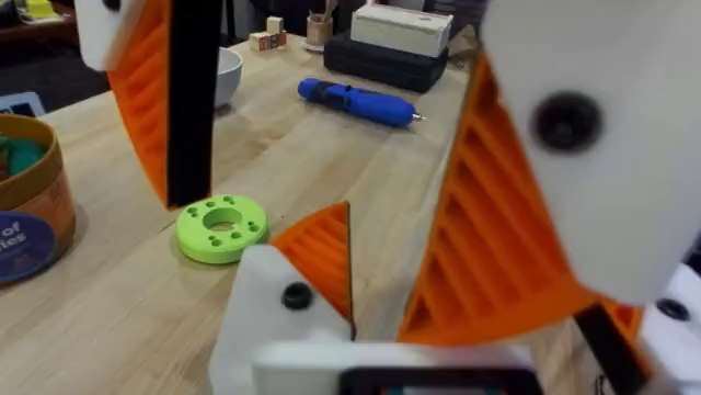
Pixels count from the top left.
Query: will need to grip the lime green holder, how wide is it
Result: 8.5 cm
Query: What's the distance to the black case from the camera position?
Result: 77.2 cm
